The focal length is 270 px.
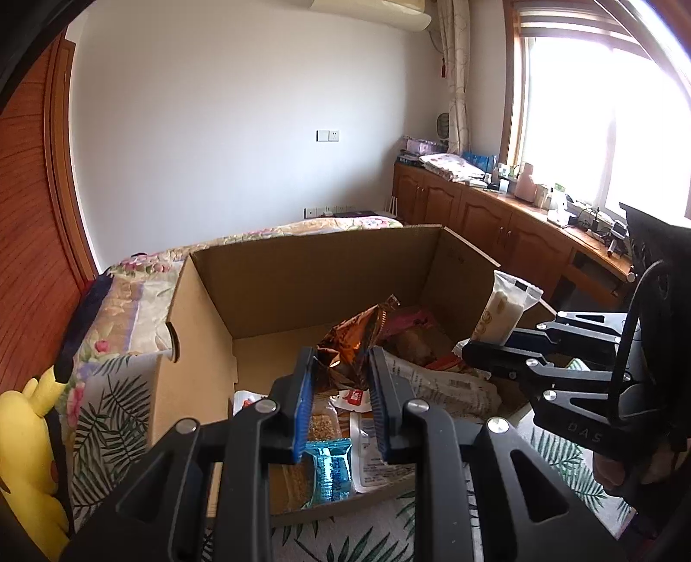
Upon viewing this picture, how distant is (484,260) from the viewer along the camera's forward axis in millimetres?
259

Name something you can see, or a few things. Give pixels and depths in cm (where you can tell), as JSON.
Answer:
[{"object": "blue packet", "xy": [333, 471], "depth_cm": 15.1}, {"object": "shiny brown-gold snack bag", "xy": [359, 342], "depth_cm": 11.8}, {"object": "open cardboard box", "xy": [302, 277], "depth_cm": 29.0}, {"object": "yellow plush toy", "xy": [30, 454]}]

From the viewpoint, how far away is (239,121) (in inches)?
55.20

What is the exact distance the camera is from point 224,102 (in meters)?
1.279

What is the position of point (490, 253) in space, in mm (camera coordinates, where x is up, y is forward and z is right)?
(196, 1355, 842)

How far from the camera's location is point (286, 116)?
1500 millimetres

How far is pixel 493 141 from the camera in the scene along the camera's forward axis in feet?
4.771

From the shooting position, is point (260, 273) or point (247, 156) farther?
point (247, 156)

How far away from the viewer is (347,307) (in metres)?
0.334

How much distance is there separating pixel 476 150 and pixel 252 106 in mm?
1609

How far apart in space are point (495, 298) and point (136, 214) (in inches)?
81.76

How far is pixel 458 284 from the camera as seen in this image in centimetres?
30.1

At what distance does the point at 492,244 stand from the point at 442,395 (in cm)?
138.2

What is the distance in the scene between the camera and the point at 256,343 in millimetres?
302

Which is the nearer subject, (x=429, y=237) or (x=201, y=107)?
(x=429, y=237)

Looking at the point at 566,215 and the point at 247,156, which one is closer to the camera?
the point at 566,215

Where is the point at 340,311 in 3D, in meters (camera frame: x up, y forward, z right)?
(-0.031, 0.335, -0.004)

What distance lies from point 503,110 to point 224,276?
197.9 centimetres
